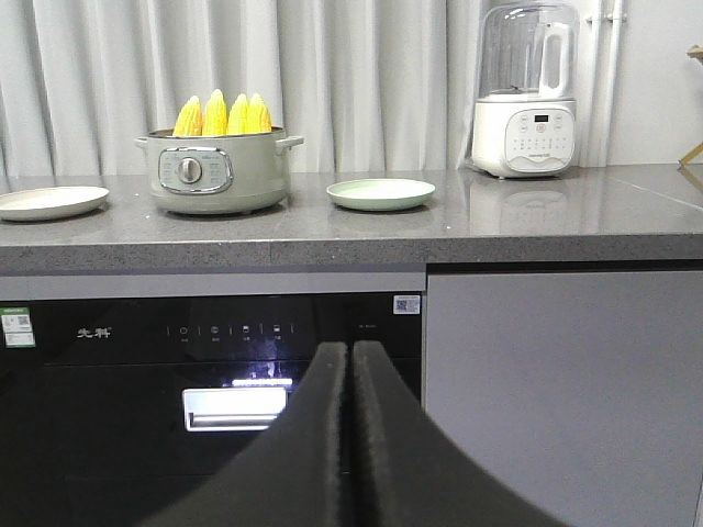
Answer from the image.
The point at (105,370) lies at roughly 85.2 cm from the camera.
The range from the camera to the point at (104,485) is 91.5 cm.
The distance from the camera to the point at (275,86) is 131.8 cm.
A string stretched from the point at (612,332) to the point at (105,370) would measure 77.6 cm.
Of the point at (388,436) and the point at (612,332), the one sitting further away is the point at (612,332).
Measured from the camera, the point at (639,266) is 79.1 cm away.
